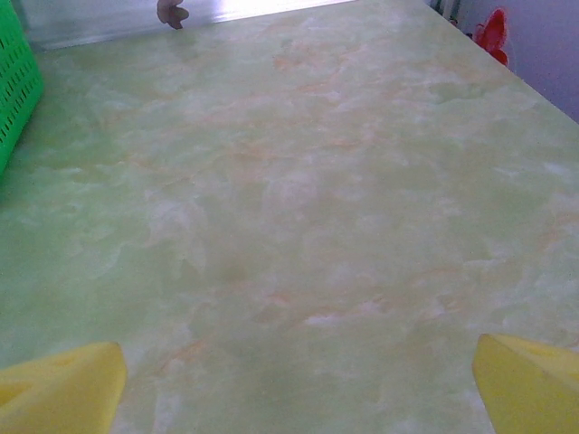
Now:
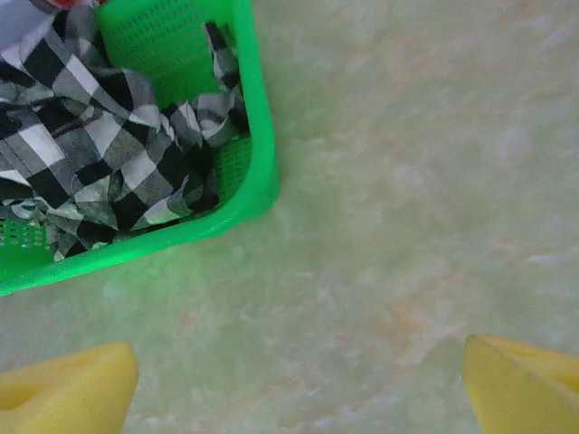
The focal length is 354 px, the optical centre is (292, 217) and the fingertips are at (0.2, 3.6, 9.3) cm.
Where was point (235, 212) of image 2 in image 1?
out of view
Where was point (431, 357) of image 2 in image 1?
out of view
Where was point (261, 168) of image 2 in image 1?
out of view
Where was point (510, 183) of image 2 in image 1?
[292, 225]
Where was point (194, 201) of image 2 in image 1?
out of view
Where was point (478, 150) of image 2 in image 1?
[260, 189]
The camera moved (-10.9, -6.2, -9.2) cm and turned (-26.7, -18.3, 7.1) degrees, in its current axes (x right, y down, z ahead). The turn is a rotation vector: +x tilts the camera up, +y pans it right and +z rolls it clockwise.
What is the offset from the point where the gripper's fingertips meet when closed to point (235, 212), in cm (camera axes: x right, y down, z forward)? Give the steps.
Same point in image 1: out of view, so can't triangulate
Depth ≈ 24.1 cm
Right of the camera = (x − centre x) × depth / focal length = (235 − 292) × 24.1 / 354 = -3.9 cm
Down from the camera = (y − centre y) × depth / focal length = (212 − 217) × 24.1 / 354 = -0.3 cm
Offset = (right, down, depth) − fingertips = (-3.9, -0.3, 24.1) − (0.2, 3.6, 9.3) = (-4.1, -3.9, 14.8) cm
If I closed now, would that point be between the fingertips? no
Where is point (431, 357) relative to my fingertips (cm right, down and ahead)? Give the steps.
Same point in image 1: out of view, so can't triangulate
Depth ≈ 25.9 cm
Right of the camera ≈ 10.3 cm
Down from the camera ≈ 10.4 cm
Offset = (right, down, depth) − fingertips = (10.3, 10.4, 25.9) − (0.2, 3.6, 9.3) = (10.1, 6.8, 16.6) cm
If I closed now, would that point be between the fingertips? no
